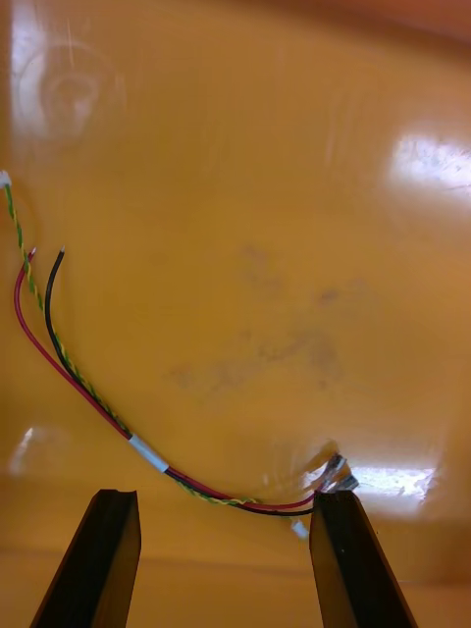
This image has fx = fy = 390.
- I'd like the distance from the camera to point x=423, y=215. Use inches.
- Looks like 6.5 inches.
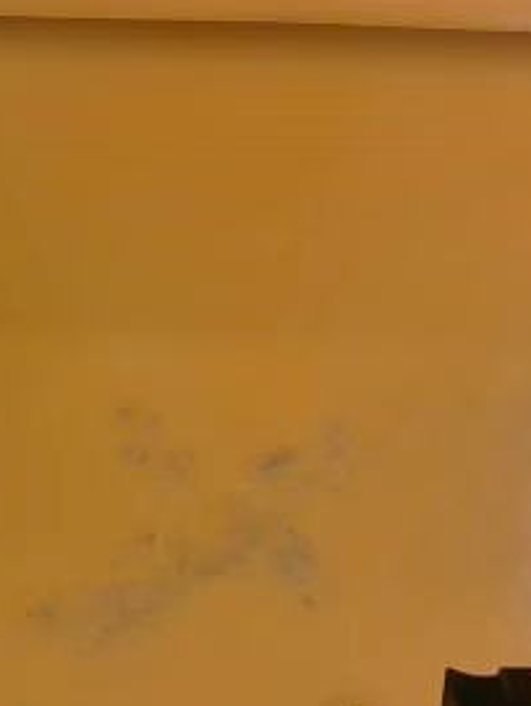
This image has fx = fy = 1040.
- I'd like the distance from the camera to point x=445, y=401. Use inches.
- Looks like 9.9 inches.
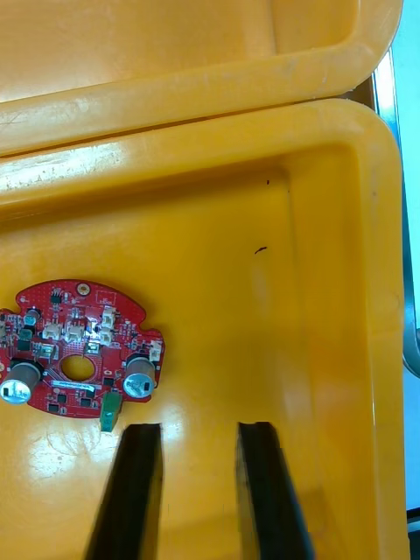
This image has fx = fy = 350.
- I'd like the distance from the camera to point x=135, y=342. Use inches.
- Looks like 7.4 inches.
